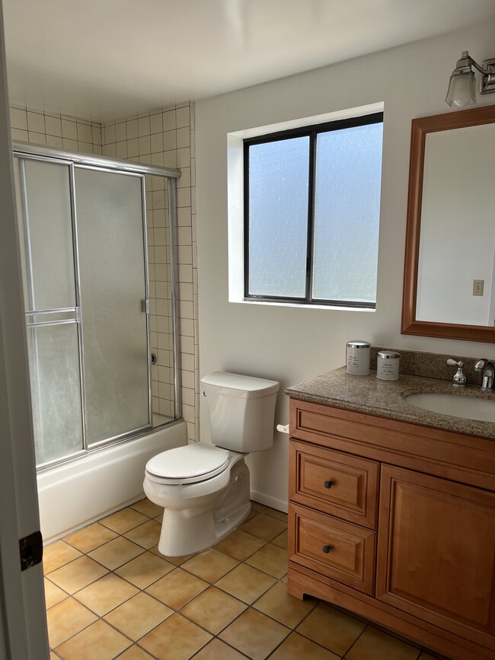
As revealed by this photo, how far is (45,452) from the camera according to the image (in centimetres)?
246

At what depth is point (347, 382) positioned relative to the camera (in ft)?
6.75

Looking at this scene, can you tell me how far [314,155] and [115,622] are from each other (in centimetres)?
230

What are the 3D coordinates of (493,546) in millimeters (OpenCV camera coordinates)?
(767, 676, 1545)

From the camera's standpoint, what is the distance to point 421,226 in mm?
2107

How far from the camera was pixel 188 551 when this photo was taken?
2.36 meters

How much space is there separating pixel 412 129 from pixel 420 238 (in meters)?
0.46

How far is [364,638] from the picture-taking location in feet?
6.08

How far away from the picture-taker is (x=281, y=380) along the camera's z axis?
268 centimetres

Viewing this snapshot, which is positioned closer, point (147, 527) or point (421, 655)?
point (421, 655)

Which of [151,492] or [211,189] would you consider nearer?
[151,492]

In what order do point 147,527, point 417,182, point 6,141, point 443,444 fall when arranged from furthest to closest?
point 147,527, point 417,182, point 443,444, point 6,141

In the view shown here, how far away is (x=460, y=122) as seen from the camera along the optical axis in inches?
77.1

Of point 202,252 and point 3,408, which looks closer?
point 3,408

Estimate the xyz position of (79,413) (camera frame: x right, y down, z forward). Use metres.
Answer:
(-0.88, 0.44, 2.59)

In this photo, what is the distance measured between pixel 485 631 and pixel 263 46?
2.32 metres

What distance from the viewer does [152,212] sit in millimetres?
3051

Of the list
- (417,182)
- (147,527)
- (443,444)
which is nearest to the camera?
(443,444)

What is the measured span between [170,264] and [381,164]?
53.7 inches

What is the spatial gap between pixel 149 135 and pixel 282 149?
35.6 inches

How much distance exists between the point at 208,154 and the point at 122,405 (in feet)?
4.97

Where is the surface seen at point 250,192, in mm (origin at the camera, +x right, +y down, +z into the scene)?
(20, -796, 2865)

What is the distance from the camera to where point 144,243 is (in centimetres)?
287
